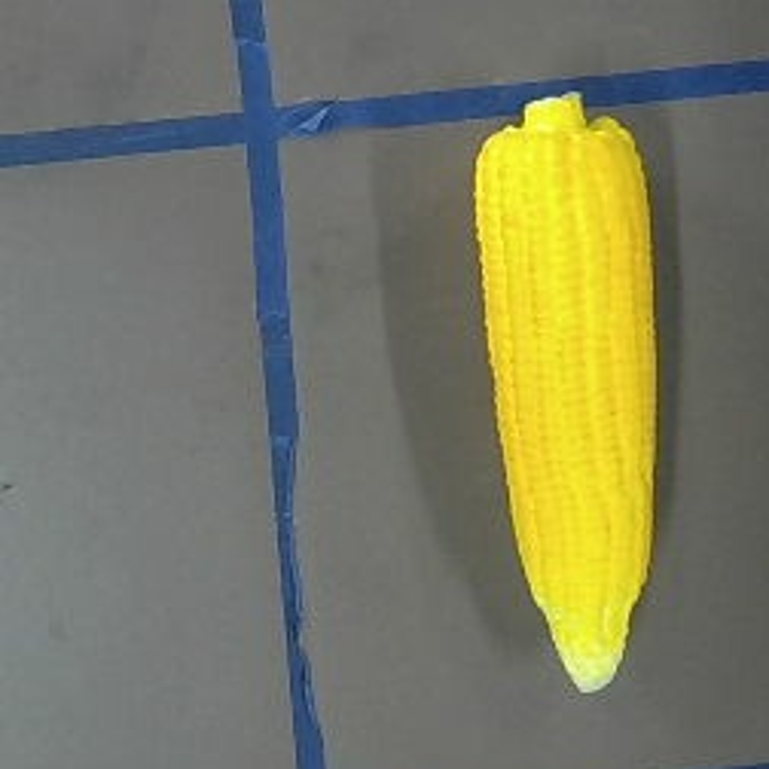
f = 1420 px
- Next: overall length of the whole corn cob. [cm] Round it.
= 19
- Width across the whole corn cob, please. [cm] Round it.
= 5
